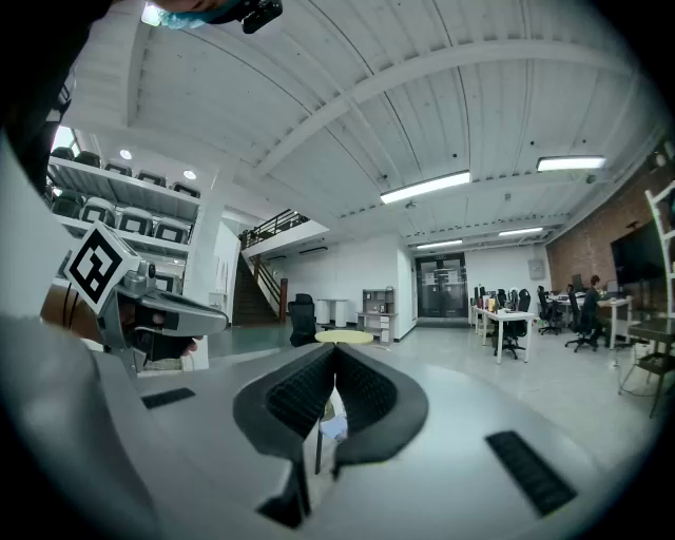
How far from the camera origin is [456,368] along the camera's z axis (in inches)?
71.03

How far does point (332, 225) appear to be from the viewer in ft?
11.146

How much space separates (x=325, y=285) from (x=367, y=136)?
4.189 meters

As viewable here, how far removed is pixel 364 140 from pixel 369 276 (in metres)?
3.235

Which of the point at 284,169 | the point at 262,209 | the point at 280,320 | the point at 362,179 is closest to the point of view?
the point at 284,169

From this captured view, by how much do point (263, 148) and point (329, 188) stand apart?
1.203 meters

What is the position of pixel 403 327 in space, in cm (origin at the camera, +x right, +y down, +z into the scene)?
(170.4, 157.5, 382.0)

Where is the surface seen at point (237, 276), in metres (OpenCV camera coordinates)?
(-2.390, 0.235, 3.427)

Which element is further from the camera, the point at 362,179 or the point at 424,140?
the point at 362,179

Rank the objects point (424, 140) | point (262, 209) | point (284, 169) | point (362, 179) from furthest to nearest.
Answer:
1. point (262, 209)
2. point (362, 179)
3. point (284, 169)
4. point (424, 140)

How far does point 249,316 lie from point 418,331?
4894 mm

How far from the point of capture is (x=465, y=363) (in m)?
1.900

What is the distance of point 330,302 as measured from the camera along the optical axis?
4669 millimetres

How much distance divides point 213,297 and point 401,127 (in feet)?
15.037

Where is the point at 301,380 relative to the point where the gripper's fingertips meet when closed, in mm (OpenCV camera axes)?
(-13, 8, -33)

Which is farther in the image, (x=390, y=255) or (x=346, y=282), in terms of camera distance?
(x=346, y=282)

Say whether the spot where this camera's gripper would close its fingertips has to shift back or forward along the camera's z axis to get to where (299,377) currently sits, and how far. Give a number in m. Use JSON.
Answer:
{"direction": "back", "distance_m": 0.033}

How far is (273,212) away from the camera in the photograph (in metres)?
8.302

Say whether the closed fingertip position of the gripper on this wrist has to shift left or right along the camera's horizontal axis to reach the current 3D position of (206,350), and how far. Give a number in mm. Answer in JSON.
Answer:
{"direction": "left", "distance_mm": 1416}

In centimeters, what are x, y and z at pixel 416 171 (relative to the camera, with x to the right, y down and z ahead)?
(111.7, -137.0, 193.9)

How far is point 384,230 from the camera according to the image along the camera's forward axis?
4073 mm

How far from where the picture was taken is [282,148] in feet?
5.079

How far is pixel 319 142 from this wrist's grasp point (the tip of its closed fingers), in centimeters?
217.9

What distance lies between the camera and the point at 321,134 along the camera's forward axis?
1501 millimetres

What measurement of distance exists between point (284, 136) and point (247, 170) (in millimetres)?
748

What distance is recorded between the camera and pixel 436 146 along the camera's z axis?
1.469 meters

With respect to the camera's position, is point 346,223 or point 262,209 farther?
point 262,209
